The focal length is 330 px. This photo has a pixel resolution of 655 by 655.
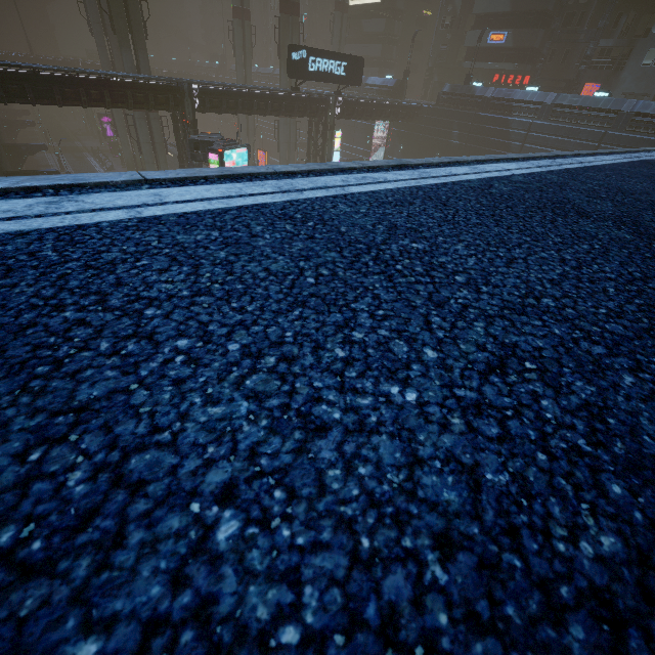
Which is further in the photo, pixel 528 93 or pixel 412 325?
pixel 528 93

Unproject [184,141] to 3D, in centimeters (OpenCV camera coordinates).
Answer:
(-1218, -1585, 2794)

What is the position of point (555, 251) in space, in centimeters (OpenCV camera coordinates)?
(160, -54, 231)

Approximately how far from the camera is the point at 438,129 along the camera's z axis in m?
37.0

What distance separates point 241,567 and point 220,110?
32017mm

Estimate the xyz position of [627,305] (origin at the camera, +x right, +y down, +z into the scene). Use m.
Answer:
(1.60, -0.12, 1.74)

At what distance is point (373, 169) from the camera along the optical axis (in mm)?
4129

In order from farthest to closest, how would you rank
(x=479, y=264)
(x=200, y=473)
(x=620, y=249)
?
(x=620, y=249) → (x=479, y=264) → (x=200, y=473)

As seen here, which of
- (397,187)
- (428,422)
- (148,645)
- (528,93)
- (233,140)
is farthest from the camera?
(528,93)

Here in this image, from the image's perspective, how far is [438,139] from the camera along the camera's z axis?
123ft

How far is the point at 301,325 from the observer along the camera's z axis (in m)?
1.33

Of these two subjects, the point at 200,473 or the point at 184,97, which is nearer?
the point at 200,473

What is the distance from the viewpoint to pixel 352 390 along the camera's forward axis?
1.07 metres

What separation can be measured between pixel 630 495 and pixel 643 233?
3076 millimetres

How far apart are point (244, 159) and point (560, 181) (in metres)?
20.1

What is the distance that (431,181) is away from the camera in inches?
149

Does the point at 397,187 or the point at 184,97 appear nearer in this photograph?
the point at 397,187

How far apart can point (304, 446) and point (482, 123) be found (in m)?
41.8

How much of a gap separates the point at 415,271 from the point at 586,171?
236 inches

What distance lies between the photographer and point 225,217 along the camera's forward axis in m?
2.23

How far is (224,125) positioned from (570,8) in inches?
2630

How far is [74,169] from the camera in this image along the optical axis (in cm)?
4566

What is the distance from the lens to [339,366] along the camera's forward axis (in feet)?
3.79
